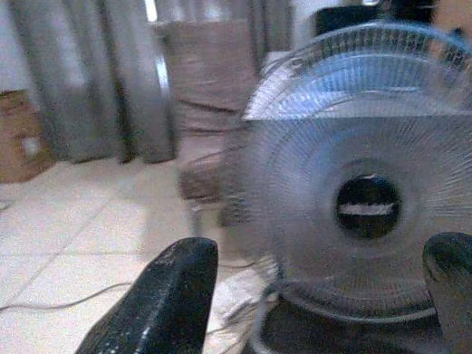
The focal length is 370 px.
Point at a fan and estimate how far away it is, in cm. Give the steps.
Pixel: (387, 138)
Opposite edges: (328, 316), (444, 34)
Span in pixels = √((444 - 328)² + (316 - 34)²) = 305 px
True span ≈ 44.0 cm
Distance from the camera = focal length × true span / span in pixels = 370 × 44.0 / 305 = 53.4 cm
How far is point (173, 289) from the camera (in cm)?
7.2
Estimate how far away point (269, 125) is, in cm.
52.8
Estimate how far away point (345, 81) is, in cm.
49.4
